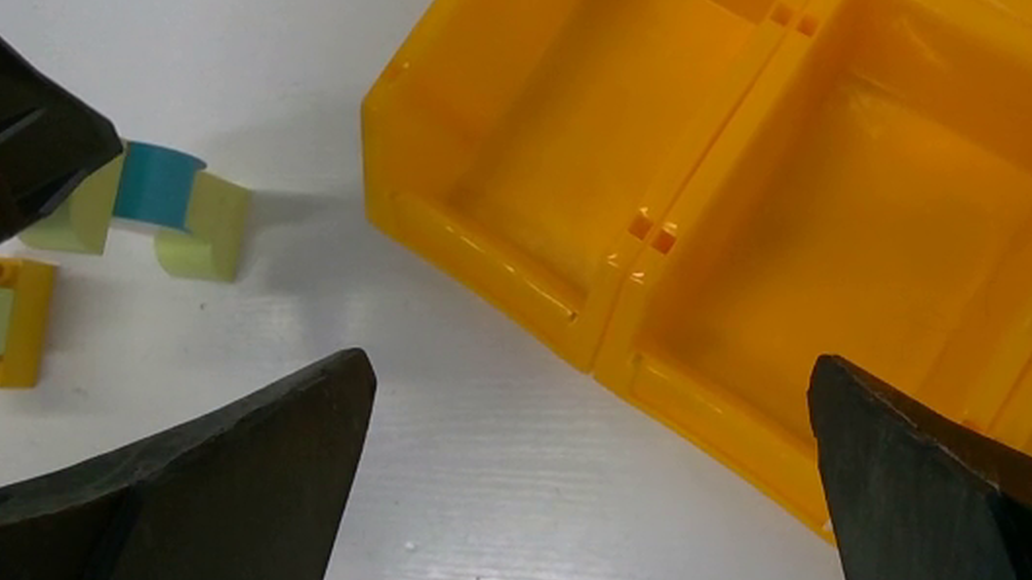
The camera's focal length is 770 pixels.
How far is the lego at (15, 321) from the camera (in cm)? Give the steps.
Actual size ≈ 6.2 cm
Edges: (15, 260), (15, 387)
Size in pixels = 387 − 260 = 127 px
Depth = focal length × actual size ÷ size in pixels = 770 × 6.2 ÷ 127 = 37.6 cm
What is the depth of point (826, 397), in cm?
13.9
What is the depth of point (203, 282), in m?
0.371
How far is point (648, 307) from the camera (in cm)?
25.7
